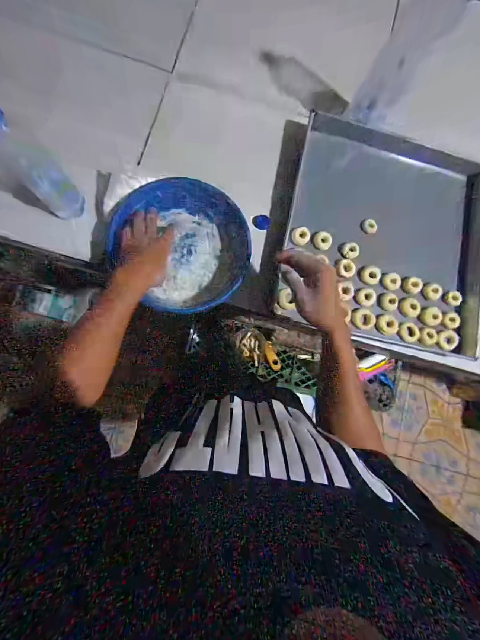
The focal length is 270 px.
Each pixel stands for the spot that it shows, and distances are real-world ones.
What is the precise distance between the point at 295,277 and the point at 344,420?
231mm

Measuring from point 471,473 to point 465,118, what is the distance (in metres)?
1.73

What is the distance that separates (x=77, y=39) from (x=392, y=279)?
797mm

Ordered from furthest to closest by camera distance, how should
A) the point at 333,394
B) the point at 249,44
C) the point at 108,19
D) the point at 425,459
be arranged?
1. the point at 425,459
2. the point at 249,44
3. the point at 108,19
4. the point at 333,394

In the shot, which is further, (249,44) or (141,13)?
(249,44)

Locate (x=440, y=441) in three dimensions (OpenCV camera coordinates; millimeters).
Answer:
(1110, 674, 1494)

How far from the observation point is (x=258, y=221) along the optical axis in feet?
2.03

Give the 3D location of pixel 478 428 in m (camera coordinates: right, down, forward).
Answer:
(1.333, 0.606, 1.503)

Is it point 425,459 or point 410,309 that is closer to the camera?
point 410,309

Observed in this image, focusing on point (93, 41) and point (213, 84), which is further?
point (213, 84)

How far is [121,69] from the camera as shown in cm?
57.4

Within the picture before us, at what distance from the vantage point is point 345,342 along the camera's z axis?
42.3 cm

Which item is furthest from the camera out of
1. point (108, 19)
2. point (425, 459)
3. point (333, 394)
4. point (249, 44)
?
point (425, 459)

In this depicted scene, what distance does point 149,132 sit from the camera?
64.5cm

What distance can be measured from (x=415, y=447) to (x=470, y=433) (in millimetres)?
303

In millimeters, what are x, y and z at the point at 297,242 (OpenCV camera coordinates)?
(126, -171, 594)

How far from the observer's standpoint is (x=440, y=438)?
1.48 m

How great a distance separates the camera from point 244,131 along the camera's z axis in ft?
2.29

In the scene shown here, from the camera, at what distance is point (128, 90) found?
1.951 feet

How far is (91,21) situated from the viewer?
520 millimetres

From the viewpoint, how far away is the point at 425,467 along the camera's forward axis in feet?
4.63

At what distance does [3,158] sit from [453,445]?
6.975 feet

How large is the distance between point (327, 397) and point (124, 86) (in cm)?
76.0
